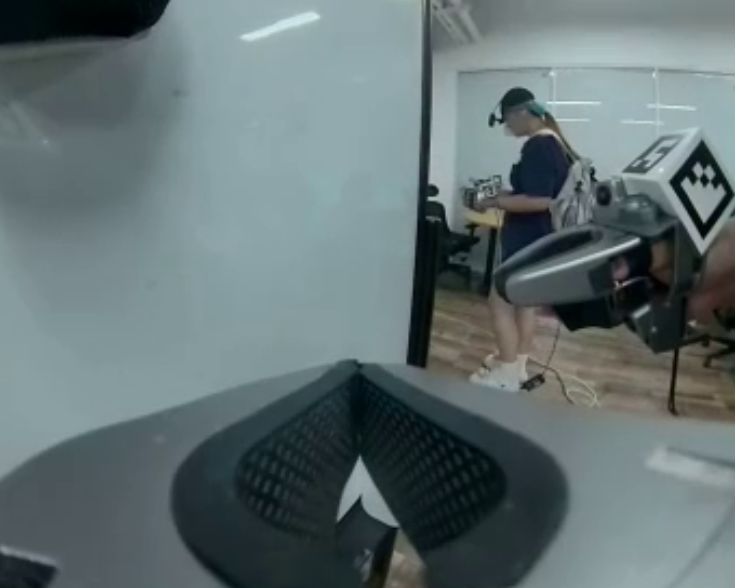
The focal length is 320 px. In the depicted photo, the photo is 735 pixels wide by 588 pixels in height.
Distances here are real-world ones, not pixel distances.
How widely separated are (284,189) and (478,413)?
5.56 inches

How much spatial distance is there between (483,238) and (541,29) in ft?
7.99

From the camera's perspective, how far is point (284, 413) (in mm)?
85

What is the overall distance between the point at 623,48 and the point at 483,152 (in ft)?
6.44

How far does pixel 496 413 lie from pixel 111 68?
15.9cm

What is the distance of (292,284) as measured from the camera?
0.636ft

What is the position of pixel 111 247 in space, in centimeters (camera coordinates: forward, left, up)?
(9.8, 9.2, 1.2)

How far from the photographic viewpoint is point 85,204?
8.5 cm

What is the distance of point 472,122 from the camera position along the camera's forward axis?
3216 mm

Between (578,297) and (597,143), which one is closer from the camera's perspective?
(578,297)

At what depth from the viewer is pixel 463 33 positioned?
272.4 centimetres

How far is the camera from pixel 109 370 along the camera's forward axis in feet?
0.36

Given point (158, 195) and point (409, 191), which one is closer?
point (158, 195)

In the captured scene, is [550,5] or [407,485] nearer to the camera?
[407,485]

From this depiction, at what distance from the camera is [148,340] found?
12.2 cm

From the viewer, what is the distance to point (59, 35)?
1.73 inches

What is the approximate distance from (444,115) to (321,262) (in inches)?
148.82

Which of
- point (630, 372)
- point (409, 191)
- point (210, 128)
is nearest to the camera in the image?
point (210, 128)

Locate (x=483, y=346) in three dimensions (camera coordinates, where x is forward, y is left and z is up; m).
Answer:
(2.343, -0.818, -0.396)

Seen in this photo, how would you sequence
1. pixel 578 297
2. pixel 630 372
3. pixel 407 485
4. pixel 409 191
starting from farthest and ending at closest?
1. pixel 630 372
2. pixel 409 191
3. pixel 578 297
4. pixel 407 485

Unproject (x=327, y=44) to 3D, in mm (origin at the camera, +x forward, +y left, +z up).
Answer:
(159, 23, 150)

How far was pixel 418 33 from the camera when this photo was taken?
0.26 m

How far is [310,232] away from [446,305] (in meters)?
2.81
